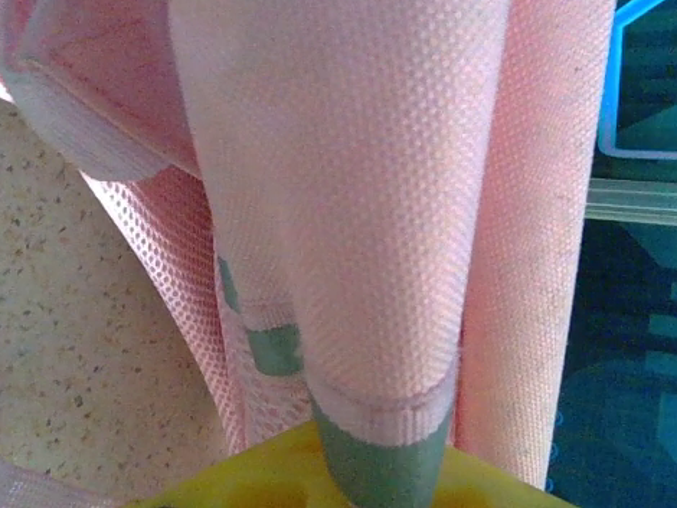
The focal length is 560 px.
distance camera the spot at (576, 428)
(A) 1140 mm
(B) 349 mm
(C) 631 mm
(C)
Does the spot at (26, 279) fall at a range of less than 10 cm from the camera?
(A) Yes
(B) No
(B)
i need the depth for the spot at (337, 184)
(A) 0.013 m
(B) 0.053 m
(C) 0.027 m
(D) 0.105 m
(B)
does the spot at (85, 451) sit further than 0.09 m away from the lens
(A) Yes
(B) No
(A)
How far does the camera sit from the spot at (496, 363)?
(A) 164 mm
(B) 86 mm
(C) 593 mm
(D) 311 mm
(B)
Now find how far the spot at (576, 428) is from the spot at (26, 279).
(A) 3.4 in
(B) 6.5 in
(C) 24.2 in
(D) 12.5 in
(C)
